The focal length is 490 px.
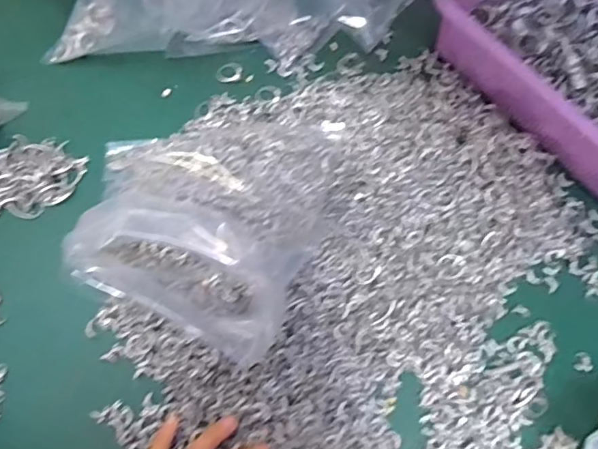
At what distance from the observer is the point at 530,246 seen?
1.538ft

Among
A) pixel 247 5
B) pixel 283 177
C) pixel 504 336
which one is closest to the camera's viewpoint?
pixel 283 177

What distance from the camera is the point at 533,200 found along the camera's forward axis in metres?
0.47

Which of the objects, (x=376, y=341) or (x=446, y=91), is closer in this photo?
(x=376, y=341)

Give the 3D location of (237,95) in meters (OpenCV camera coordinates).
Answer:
(-0.061, -0.128, 0.479)

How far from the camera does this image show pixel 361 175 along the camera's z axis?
44.9 centimetres

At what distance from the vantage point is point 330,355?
0.41 meters

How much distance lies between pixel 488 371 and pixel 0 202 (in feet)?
1.43

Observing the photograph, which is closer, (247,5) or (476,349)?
(476,349)

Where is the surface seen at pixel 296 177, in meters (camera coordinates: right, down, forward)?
(-0.003, -0.039, 0.407)

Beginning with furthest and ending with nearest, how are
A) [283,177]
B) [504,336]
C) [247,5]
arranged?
1. [247,5]
2. [504,336]
3. [283,177]

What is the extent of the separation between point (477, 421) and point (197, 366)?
22.4cm

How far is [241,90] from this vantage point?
19.00 inches

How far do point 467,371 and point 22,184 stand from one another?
40.7 cm

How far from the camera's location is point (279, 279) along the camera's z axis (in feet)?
1.33

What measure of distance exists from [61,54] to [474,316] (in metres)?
0.45

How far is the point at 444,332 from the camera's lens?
0.42 meters

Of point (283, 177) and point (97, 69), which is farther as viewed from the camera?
point (97, 69)

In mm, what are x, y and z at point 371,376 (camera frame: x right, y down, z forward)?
(56, 121, 409)

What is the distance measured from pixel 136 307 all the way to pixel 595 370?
37.9 cm

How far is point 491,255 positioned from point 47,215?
1.275 feet

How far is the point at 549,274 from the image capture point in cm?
47.0

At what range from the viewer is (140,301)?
38.8 centimetres
